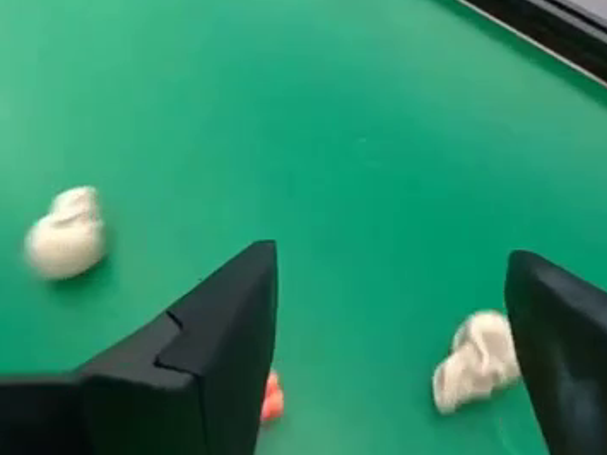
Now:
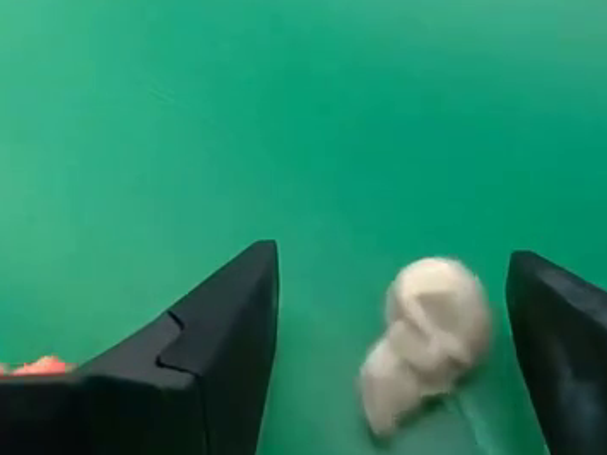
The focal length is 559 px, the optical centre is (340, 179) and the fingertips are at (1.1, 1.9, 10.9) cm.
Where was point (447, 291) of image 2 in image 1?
[497, 331]
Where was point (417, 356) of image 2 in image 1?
[475, 365]
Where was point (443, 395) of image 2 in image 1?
[485, 397]
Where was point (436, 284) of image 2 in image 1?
[492, 326]
